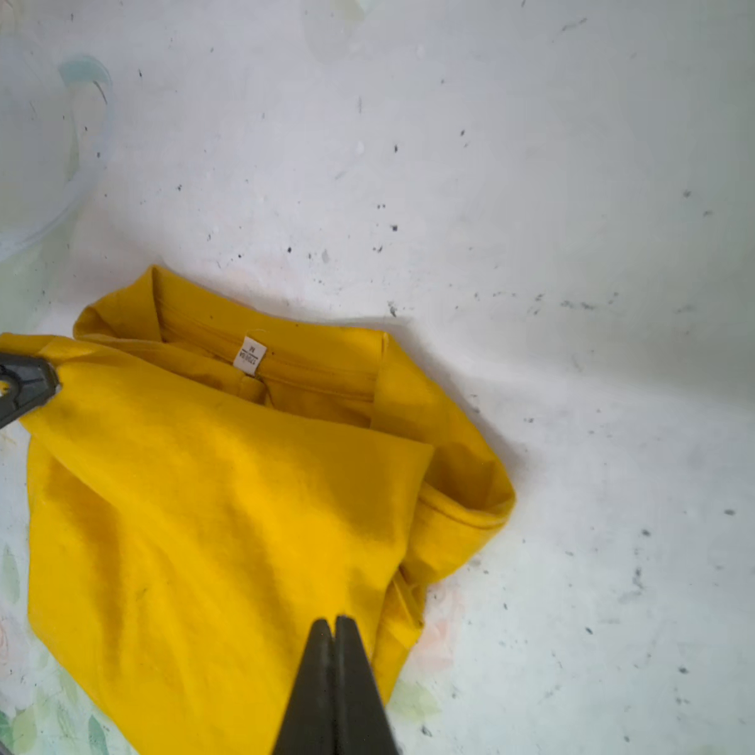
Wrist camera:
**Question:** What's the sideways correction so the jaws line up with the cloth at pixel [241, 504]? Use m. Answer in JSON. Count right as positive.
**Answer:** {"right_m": -0.032}

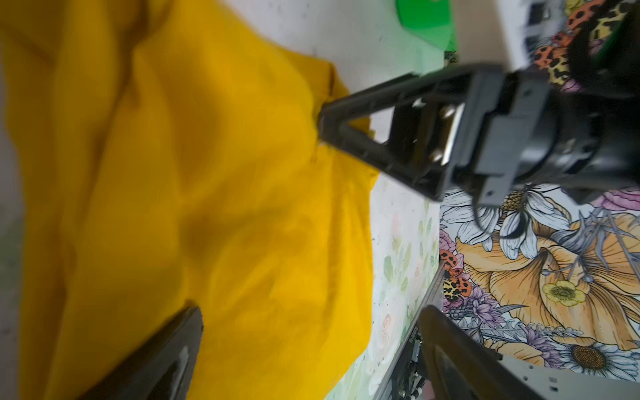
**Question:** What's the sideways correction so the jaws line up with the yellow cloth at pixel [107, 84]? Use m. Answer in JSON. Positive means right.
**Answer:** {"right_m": -0.066}

